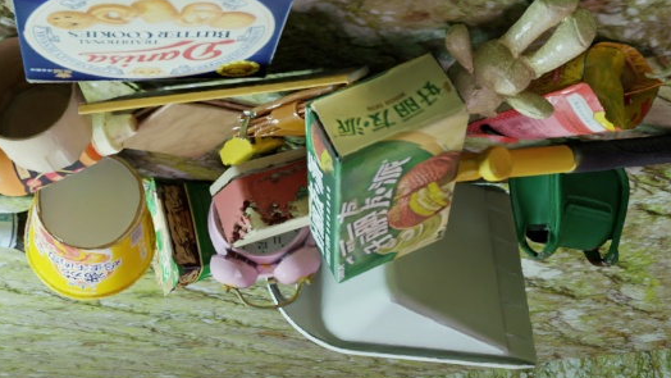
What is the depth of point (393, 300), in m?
1.201
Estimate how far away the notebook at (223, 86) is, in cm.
92.7
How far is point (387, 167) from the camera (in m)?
0.966
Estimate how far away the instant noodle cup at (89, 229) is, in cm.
118.8
